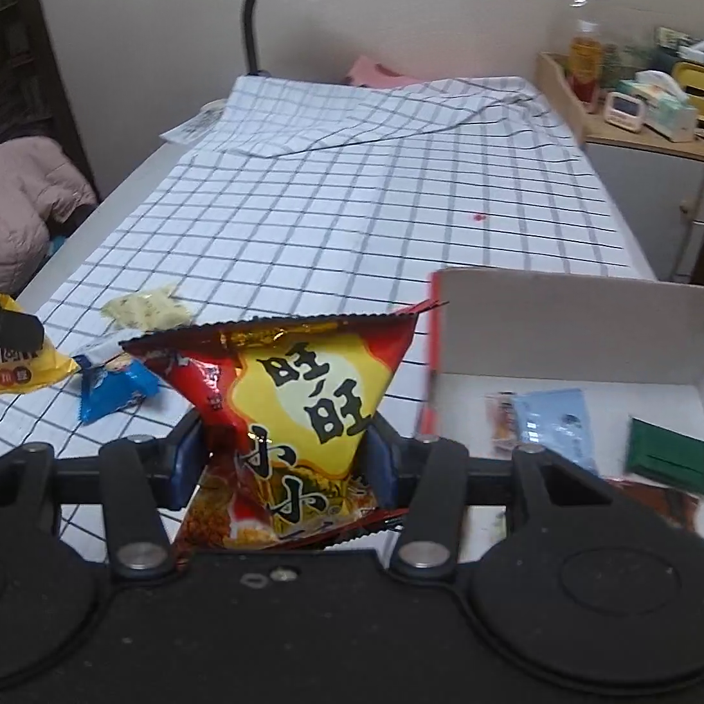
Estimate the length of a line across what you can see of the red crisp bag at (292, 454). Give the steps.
Physical size ~ 5.8 cm
Edge pixels: (277, 318), (301, 535)
Apparent size = sqrt((301 - 277)**2 + (535 - 318)**2) = 218 px
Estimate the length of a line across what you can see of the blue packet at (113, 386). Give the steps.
Physical size ~ 6.6 cm
Edge pixels: (95, 342), (123, 410)
Apparent size = sqrt((123 - 95)**2 + (410 - 342)**2) = 74 px
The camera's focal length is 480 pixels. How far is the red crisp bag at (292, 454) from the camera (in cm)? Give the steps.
Depth = focal length * physical size / apparent size = 480 * 5.8 / 218 = 12.8 cm
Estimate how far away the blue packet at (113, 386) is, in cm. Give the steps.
Depth = focal length * physical size / apparent size = 480 * 6.6 / 74 = 42.8 cm
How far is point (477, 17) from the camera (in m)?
0.864
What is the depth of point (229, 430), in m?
0.116
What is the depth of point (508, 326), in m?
0.343
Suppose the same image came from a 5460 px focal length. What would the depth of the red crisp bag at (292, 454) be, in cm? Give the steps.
Depth = focal length * physical size / apparent size = 5460 * 5.8 / 218 = 145.3 cm
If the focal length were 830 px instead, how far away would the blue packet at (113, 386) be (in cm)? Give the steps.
Depth = focal length * physical size / apparent size = 830 * 6.6 / 74 = 74.0 cm
